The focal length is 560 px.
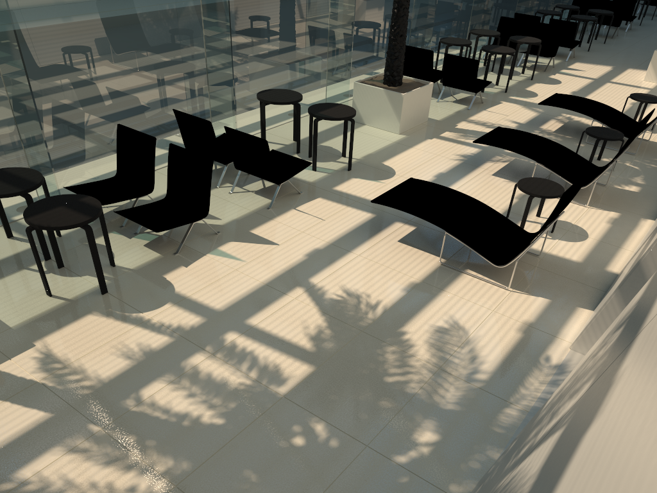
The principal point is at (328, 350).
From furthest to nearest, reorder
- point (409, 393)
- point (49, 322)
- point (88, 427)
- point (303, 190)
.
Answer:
point (303, 190) > point (49, 322) > point (409, 393) > point (88, 427)

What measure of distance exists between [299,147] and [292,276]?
3.53 meters

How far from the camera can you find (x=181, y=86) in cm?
765

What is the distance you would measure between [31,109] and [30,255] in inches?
59.0

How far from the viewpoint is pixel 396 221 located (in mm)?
7026

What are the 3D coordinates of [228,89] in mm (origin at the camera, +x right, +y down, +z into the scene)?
(-1390, -3636, 7793)

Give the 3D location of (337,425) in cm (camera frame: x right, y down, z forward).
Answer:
(7, 58, 433)

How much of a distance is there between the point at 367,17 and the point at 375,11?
0.77 feet

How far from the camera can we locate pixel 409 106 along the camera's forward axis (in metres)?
9.36

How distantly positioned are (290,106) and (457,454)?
7.51 m

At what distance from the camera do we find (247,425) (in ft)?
14.1

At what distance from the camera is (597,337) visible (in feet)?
16.3

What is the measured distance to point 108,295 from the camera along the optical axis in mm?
5512

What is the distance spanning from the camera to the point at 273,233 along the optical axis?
21.8 ft

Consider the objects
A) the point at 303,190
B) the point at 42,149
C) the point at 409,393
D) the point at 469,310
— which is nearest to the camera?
the point at 409,393

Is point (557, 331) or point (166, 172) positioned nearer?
point (557, 331)

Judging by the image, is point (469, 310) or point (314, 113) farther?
point (314, 113)

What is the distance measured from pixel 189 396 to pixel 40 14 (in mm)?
4546

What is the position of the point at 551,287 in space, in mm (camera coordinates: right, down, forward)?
(2391, -672, 5998)

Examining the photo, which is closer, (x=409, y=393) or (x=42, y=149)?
(x=409, y=393)

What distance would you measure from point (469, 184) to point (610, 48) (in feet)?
38.0

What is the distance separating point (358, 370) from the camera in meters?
4.83

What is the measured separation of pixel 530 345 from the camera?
521 centimetres
